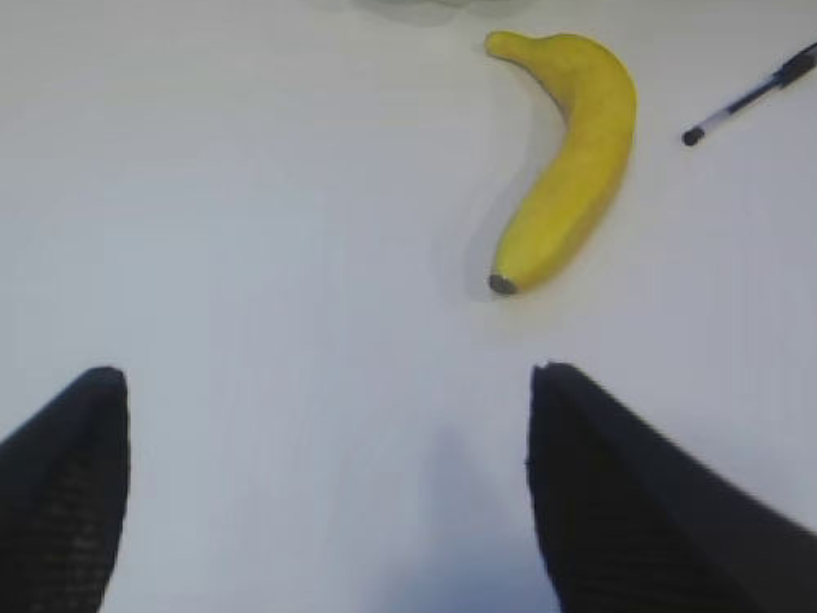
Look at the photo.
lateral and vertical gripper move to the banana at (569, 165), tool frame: right: 13 cm / down: 5 cm
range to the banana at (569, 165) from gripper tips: 32 cm
